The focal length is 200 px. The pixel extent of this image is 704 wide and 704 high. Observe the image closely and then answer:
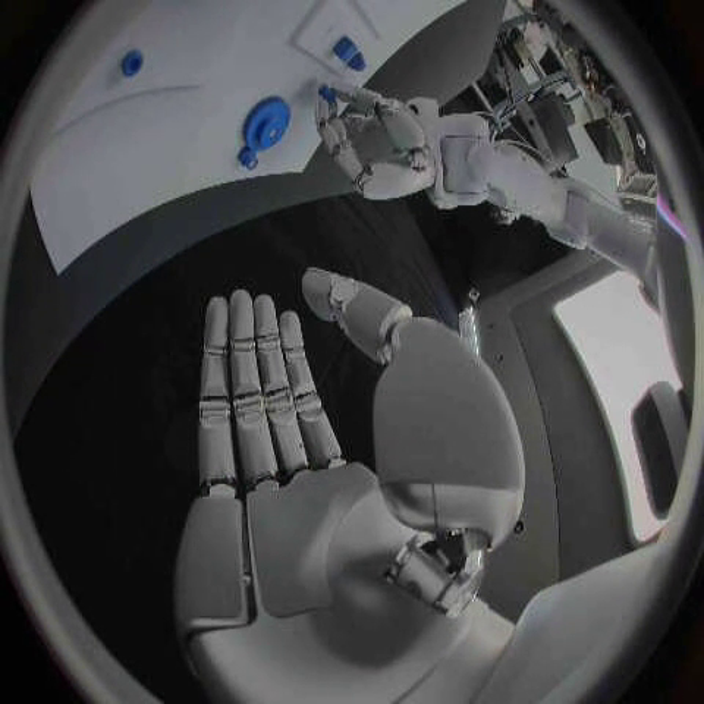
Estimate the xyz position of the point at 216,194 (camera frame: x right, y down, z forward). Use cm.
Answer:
(-17.5, -16.9, 19.8)

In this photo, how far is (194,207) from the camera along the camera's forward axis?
18.2 cm

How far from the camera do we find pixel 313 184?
41.5 centimetres

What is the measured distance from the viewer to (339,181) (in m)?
0.522

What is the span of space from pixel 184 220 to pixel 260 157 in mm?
123

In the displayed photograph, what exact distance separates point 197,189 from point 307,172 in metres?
0.255

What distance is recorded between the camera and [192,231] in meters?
0.211

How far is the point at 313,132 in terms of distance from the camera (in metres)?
0.240

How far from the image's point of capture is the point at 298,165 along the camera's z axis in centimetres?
29.4

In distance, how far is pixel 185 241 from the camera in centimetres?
21.1

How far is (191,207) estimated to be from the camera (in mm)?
177

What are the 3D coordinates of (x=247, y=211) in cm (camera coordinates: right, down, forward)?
(-18.2, -20.4, 30.0)

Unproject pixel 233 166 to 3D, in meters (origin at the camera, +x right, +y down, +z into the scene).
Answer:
(-0.143, -0.188, 0.183)

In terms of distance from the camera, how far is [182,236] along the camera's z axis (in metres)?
0.200
